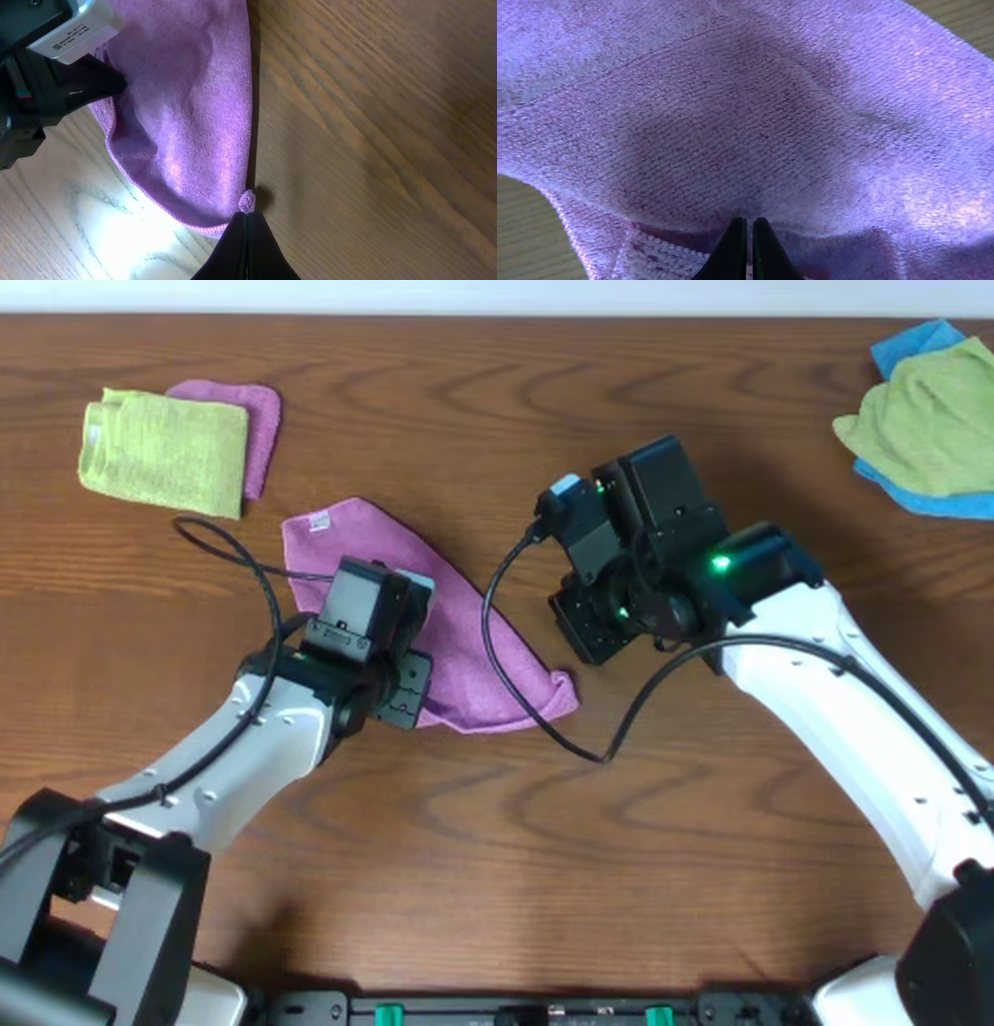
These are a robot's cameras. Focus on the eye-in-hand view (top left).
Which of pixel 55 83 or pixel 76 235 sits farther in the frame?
pixel 76 235

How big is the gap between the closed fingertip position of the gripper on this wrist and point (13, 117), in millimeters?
131

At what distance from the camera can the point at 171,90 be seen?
9.16 inches

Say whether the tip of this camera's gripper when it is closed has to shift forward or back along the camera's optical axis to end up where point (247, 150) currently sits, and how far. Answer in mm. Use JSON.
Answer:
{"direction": "forward", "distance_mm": 138}

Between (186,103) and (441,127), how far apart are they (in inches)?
9.19

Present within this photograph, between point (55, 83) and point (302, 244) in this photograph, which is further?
point (302, 244)

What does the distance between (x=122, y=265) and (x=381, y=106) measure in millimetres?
298

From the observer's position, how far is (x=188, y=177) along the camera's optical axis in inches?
9.05

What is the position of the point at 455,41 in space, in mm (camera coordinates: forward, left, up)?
(227, -191, 88)

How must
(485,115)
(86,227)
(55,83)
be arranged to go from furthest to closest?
(86,227)
(485,115)
(55,83)

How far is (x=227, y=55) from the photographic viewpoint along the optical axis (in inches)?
9.38

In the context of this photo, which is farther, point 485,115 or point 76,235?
point 76,235

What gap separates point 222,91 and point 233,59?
1.25 inches

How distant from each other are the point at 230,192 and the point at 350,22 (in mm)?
196

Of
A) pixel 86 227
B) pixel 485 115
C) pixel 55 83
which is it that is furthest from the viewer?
pixel 86 227

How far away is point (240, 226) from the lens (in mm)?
78

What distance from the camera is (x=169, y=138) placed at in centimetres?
23.5

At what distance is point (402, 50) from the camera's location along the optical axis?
0.761ft

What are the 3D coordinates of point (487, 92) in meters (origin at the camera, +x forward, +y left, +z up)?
(0.223, -0.216, 0.041)

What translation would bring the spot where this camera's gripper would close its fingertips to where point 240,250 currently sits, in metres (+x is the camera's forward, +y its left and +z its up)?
(-0.029, 0.001, 0.006)

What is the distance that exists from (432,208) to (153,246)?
0.266m

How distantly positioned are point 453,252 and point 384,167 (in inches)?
3.71

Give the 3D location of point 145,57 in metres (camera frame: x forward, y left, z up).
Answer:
(0.233, 0.093, 0.076)

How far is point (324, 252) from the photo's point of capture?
0.766 ft

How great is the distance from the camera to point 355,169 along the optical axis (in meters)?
0.233

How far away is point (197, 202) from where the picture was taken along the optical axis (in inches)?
8.99

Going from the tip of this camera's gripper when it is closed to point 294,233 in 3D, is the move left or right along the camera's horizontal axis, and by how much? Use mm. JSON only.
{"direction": "right", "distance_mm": 46}
